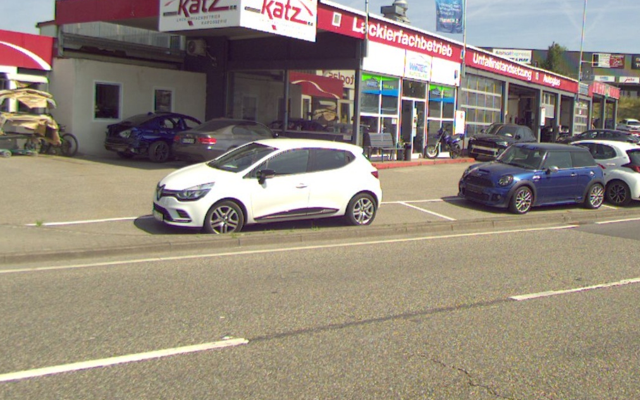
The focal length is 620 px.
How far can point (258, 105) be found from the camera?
85.0 ft

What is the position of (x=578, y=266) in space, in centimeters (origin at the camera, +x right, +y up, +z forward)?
(327, -80, 785)

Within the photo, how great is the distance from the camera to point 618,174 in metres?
15.2

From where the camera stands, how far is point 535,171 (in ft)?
44.9

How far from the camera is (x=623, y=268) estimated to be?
774 cm

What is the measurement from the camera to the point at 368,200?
11265 millimetres

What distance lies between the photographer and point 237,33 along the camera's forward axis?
22254 millimetres

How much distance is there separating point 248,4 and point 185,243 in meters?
8.25

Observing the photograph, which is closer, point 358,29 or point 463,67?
point 358,29

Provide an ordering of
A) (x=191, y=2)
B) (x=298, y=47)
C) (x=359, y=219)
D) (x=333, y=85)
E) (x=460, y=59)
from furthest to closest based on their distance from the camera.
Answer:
(x=333, y=85) > (x=460, y=59) > (x=298, y=47) > (x=191, y=2) > (x=359, y=219)

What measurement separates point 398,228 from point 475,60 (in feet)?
60.2

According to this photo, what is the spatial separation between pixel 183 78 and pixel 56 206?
11941mm

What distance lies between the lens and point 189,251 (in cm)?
855

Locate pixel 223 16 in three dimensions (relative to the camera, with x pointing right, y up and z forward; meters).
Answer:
(-2.36, 4.34, 15.07)

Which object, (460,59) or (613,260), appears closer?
(613,260)

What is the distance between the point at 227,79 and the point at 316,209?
44.9 ft

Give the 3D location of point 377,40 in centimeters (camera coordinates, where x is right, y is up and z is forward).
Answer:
(192, 506, 2014)

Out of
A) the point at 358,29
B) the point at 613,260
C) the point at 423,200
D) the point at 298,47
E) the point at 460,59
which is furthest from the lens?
the point at 460,59

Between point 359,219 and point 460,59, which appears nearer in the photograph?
point 359,219

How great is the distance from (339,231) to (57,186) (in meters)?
6.65

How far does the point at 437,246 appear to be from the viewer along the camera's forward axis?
29.8 ft

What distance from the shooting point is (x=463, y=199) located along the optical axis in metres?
14.4

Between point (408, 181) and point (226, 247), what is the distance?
27.8 feet
